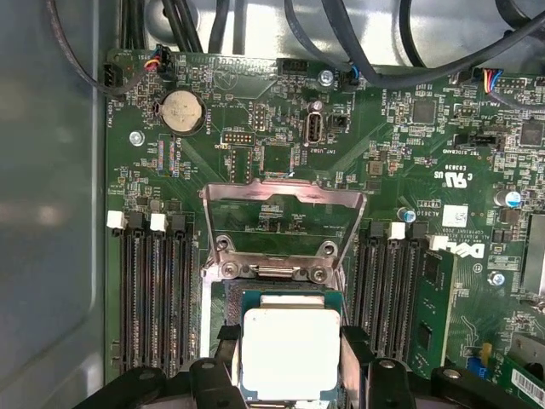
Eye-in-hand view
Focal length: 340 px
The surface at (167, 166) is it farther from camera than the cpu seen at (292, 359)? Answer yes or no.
yes

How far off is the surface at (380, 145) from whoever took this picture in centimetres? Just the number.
17.6

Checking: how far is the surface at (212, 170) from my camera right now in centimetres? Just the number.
17.6

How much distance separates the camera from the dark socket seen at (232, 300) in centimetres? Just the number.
17.4

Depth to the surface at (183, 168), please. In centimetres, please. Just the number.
17.6

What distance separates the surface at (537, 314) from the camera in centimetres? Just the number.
18.7

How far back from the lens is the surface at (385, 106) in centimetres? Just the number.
17.4

